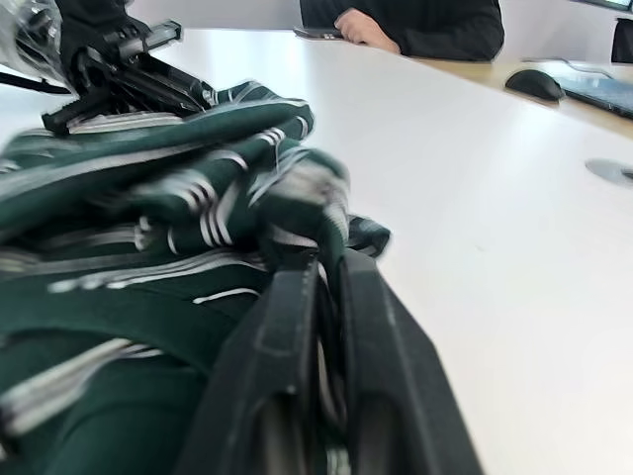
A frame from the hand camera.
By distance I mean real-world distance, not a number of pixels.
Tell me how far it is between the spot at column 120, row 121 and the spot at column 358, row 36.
70 cm
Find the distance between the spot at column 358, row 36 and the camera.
72 cm
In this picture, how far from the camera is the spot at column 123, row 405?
9 cm
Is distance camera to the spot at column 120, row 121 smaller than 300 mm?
yes
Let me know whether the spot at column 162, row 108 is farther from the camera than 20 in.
no
